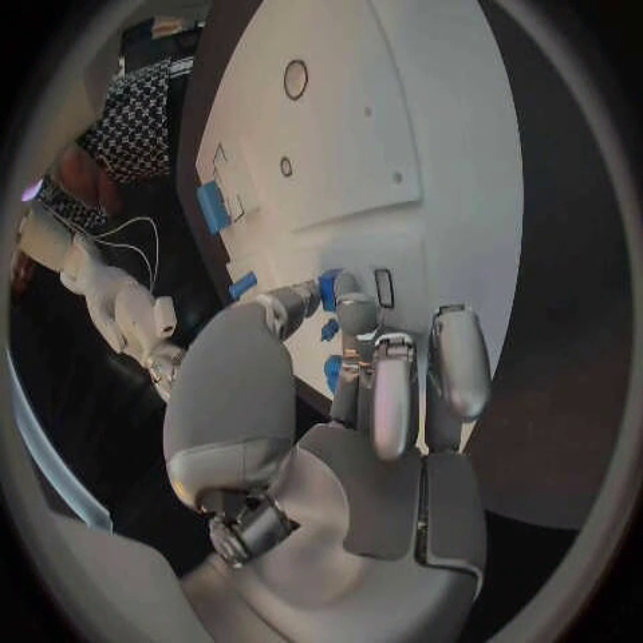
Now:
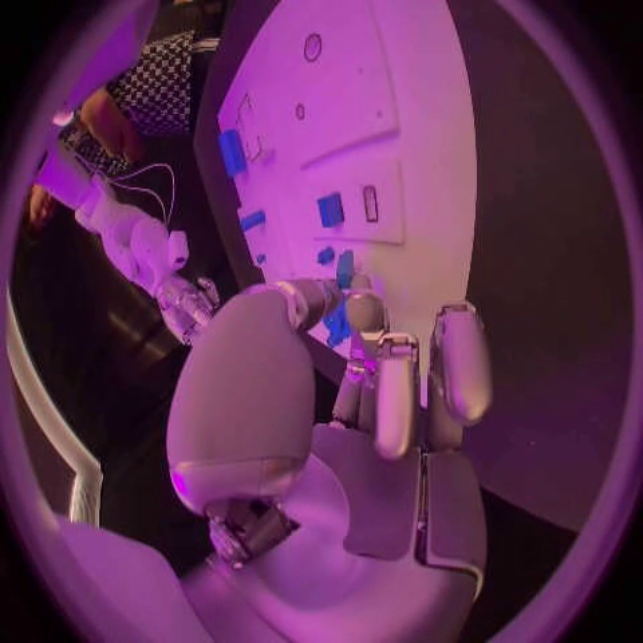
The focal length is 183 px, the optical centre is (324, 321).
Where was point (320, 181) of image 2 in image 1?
[319, 253]
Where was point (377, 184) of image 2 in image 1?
[393, 266]
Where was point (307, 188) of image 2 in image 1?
[303, 258]
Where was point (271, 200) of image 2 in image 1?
[262, 264]
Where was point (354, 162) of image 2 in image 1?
[362, 235]
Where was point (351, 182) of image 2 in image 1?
[360, 260]
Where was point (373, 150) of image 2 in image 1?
[387, 222]
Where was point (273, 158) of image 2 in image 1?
[259, 218]
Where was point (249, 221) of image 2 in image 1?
[241, 286]
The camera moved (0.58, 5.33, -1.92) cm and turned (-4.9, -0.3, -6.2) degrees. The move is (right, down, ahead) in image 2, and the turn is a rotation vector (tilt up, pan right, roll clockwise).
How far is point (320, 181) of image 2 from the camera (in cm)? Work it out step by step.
Same point in image 1: (319, 253)
Lens distortion: too large to triangulate
Depth ≈ 16.0 cm
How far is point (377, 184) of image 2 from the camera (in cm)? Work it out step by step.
Same point in image 1: (393, 266)
Lens distortion: too large to triangulate
Depth ≈ 12.3 cm
